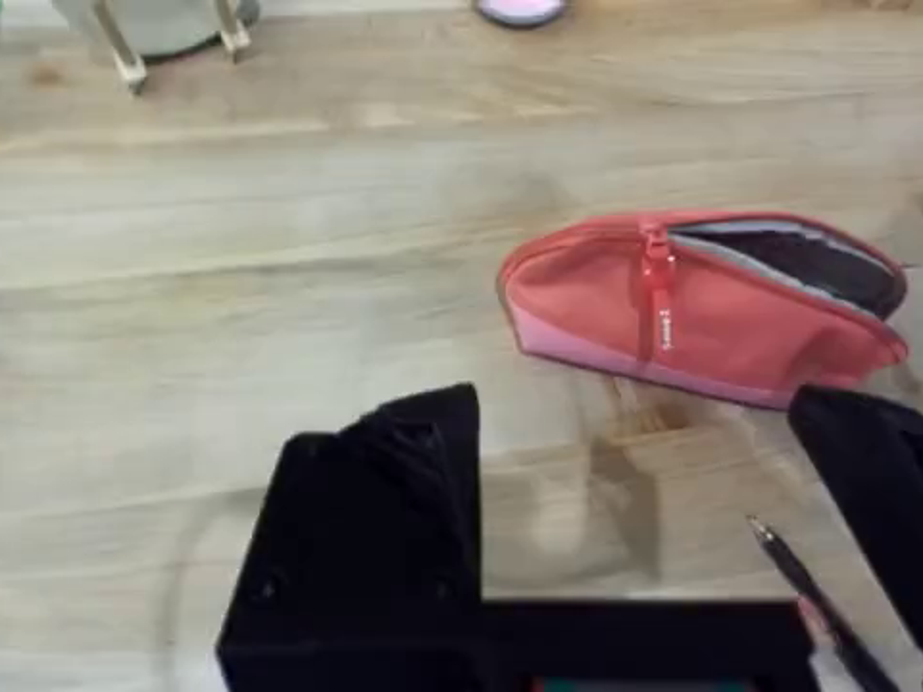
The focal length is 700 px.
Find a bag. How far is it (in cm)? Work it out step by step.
Location: (727, 306)
Endpoints: (504, 302), (888, 313)
Apparent size = √((888 − 504)² + (313 − 302)²) = 384 px
Real size ≈ 22.4 cm
Depth = focal length × real size / apparent size = 700 × 22.4 / 384 = 40.8 cm
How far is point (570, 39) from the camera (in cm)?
50.6
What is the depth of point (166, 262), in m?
0.433
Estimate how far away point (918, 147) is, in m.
0.516
